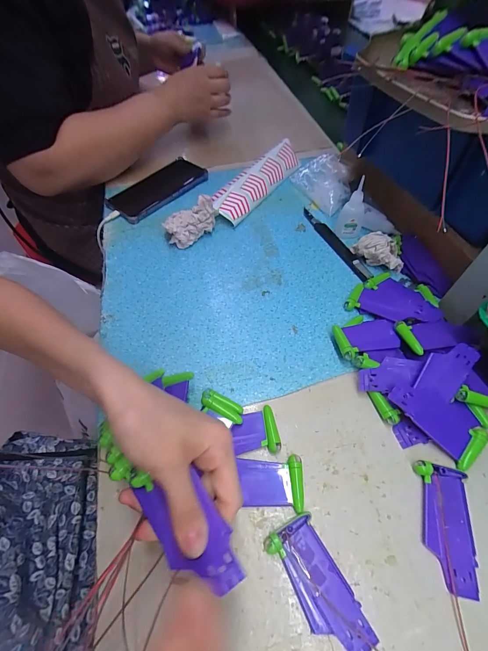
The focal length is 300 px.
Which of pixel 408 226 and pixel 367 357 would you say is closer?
pixel 367 357

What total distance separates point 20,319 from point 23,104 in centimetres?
33.0

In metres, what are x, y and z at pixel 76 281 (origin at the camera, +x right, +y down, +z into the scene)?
(-0.281, -0.074, 0.510)

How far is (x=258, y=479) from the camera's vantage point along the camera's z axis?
0.884ft

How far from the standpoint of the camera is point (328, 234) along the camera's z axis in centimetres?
44.8

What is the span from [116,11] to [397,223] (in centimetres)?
60.6

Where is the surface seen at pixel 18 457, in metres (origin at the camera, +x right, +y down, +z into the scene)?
(-0.296, 0.173, 0.399)

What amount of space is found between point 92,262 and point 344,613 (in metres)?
0.679

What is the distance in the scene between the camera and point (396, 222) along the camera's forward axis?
0.427 meters

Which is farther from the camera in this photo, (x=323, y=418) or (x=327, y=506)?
(x=323, y=418)

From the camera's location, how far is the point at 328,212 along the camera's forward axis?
46.6cm

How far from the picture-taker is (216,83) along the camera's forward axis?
0.514 m

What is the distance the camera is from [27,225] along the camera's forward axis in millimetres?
619

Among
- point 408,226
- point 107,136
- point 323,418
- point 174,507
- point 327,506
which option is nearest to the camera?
point 174,507

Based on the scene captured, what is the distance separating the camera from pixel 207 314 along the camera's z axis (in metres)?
0.376

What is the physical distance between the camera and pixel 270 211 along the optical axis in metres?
0.483

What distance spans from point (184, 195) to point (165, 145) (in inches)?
5.47

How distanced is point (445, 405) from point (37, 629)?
0.441 m

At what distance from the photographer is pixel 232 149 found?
1.966 feet

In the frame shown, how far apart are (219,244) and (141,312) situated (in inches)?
6.03

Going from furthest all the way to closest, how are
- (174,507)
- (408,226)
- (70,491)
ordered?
1. (408,226)
2. (70,491)
3. (174,507)

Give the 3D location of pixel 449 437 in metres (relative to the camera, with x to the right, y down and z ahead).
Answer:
(0.189, 0.103, 0.280)

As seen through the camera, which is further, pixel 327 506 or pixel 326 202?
pixel 326 202
